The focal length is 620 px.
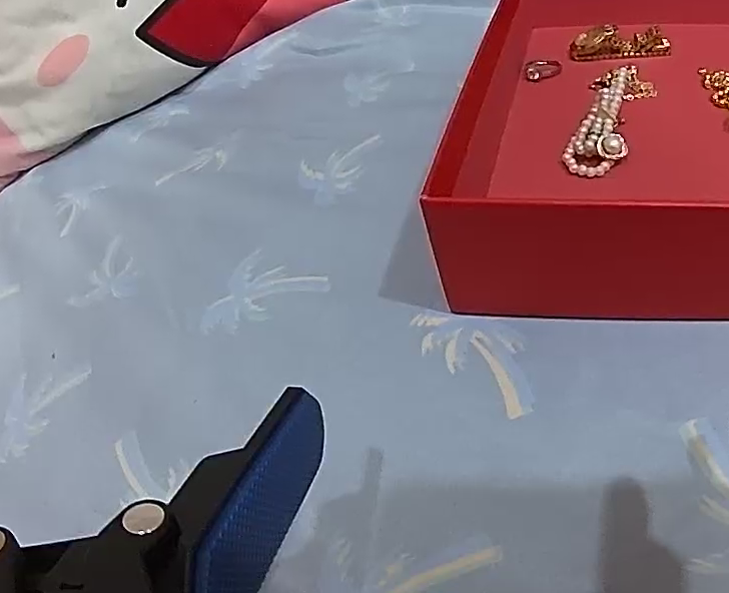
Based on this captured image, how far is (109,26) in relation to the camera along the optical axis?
1.198 ft

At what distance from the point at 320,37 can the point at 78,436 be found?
11.91 inches

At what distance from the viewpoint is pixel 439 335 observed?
20.2cm

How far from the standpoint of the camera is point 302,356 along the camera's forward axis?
0.210 metres

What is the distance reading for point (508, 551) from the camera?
0.472 feet

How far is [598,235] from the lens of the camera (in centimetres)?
16.2

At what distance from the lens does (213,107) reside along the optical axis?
15.01 inches

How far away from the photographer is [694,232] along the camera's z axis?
15.0cm

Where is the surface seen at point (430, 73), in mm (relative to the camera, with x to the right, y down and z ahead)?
(35, -129, 341)

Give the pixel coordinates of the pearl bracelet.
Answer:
(601, 131)

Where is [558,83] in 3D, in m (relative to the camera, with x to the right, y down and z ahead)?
(0.098, -0.110, 0.294)

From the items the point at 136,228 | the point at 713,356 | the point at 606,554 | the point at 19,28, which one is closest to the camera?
the point at 606,554

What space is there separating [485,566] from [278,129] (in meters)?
0.260

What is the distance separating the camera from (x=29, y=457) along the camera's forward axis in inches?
8.09

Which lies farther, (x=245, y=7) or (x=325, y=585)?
(x=245, y=7)

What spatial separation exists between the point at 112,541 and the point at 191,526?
0.040 feet

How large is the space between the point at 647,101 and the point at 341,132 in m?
0.157

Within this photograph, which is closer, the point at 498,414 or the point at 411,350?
the point at 498,414

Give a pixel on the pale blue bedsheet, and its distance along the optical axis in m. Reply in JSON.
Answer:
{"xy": [121, 291], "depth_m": 0.263}
